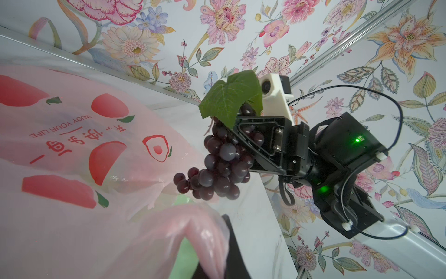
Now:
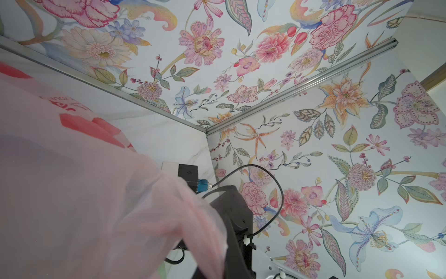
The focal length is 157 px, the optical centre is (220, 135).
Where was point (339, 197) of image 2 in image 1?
[418, 165]
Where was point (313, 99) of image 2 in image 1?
[361, 54]
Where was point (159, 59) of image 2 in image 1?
[185, 45]
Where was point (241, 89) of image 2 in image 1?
[271, 62]
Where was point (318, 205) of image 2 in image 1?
[387, 179]
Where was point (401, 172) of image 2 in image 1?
out of view
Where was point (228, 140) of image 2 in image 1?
hidden
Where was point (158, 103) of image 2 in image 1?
[189, 94]
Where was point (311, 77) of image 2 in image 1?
[354, 29]
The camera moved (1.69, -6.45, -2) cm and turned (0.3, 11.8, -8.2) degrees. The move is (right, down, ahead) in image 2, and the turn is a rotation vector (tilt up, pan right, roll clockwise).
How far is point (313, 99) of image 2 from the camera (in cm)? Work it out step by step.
Same point in image 1: (361, 54)
Lens distortion: small, but non-square pixels can throw off triangulation
Depth by eye ≈ 78.1 cm
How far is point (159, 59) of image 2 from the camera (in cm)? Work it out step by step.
Same point in image 1: (185, 45)
Lens distortion: small, but non-square pixels can throw off triangulation
Depth by eye ≈ 49.0 cm
